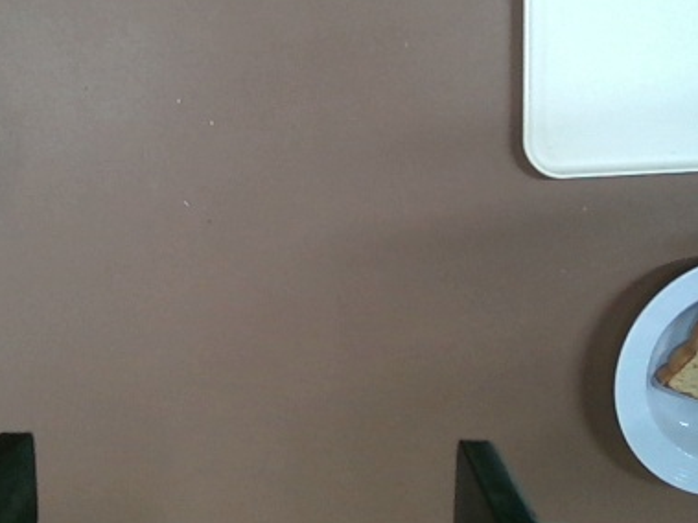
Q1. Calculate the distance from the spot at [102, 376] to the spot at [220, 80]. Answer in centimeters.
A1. About 27.6 cm apart.

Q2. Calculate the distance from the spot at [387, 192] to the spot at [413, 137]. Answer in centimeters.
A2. About 5.1 cm apart.

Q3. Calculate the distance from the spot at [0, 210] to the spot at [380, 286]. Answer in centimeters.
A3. About 32.8 cm apart.

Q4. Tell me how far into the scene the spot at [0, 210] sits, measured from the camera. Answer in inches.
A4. Estimated at 22.6 in.

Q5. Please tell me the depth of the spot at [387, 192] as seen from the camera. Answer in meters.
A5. Looks like 0.610 m.

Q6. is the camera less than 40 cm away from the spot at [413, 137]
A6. nope

